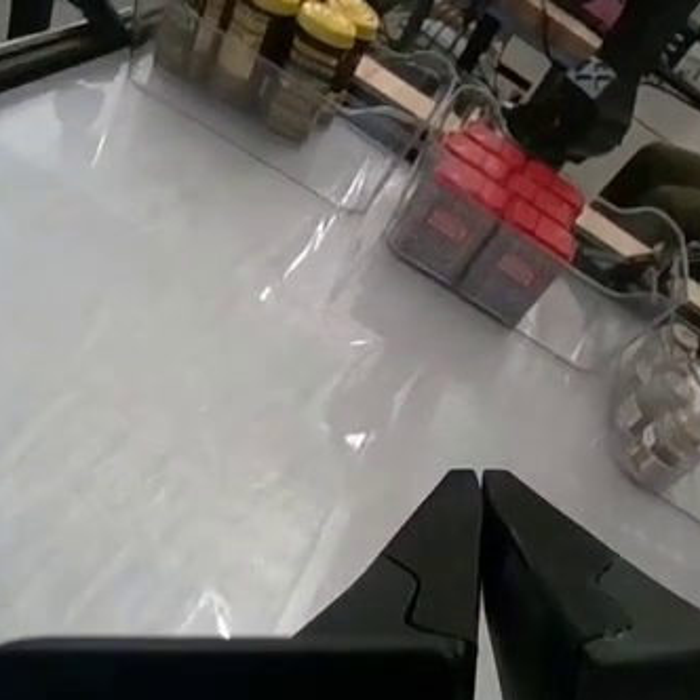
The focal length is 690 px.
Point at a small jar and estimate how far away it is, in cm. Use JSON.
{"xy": [256, 45], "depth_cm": 55.3}
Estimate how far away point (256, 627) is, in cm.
32.8
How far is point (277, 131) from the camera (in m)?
0.604
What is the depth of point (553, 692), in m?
0.067
